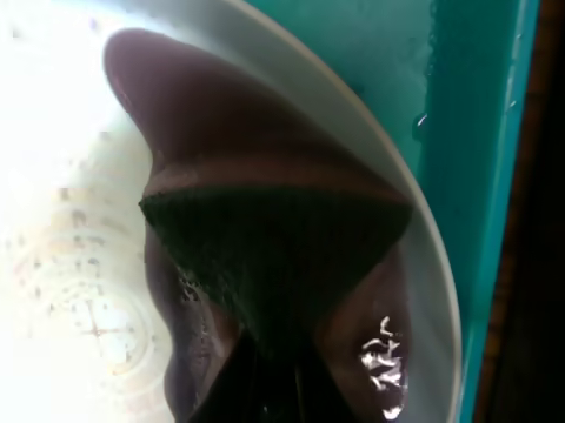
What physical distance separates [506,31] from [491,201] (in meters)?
0.032

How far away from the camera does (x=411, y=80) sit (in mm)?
88

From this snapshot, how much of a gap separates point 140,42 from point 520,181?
0.287ft

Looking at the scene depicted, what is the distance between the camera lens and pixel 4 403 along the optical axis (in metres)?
0.116

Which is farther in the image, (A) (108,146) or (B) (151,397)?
(B) (151,397)

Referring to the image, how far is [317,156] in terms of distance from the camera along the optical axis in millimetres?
86

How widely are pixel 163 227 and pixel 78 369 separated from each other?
0.208ft

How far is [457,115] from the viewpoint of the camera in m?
0.082

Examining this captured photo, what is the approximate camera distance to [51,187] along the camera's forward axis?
0.317 feet

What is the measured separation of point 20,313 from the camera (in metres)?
0.108

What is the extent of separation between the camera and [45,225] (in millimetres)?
100

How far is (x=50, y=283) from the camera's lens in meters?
0.105

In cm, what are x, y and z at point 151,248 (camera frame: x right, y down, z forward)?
(-3.4, 1.0, 9.9)

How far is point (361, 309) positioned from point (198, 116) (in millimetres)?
60

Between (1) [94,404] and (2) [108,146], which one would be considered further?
(1) [94,404]

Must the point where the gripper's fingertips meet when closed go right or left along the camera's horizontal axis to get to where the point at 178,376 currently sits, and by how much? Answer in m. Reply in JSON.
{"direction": "left", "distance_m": 0.027}

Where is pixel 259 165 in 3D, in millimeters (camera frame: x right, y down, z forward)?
(-5, -10, 83)

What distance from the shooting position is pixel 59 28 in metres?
0.083

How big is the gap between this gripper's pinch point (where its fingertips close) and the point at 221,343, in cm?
1.3

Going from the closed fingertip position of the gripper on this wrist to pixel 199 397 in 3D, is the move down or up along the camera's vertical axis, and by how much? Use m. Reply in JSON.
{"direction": "down", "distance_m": 0.018}

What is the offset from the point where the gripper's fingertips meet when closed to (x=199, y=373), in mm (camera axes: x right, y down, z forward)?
(-20, 10, 9)

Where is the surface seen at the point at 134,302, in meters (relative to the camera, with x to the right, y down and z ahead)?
(-0.041, 0.025, 0.105)

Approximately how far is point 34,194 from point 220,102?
0.056 meters

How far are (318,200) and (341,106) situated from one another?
23 millimetres
